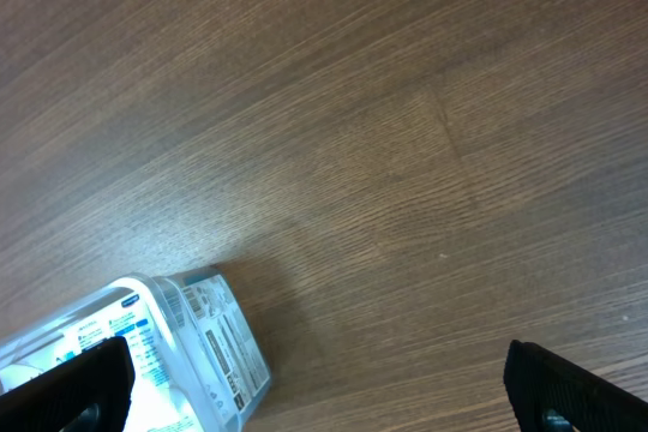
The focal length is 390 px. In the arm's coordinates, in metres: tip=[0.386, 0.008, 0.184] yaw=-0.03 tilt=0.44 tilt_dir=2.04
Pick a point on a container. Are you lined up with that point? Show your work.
Container: at (203, 373)
Where the gripper would land: (389, 252)
Gap right in the image ≈ -0.106 m
Gap up in the image ≈ -0.069 m
Image right, in the arm's axes = (cos(yaw), sin(yaw)) = (cos(-0.03), sin(-0.03)) = (1.000, -0.030)
Image up, in the arm's axes = (-sin(yaw), cos(yaw)) = (0.030, 1.000)
Move = gap right × image right + gap up × image up = -0.106 × (1.000, -0.030) + (-0.069) × (0.030, 1.000) = (-0.108, -0.066) m
Target = tip + move = (0.386, 0.008) + (-0.108, -0.066) = (0.278, -0.058) m
Length of the move = √((-0.108)² + (-0.066)²) = 0.127 m
Lined up (within 0.02 m)? 0.127 ≥ 0.02, so no
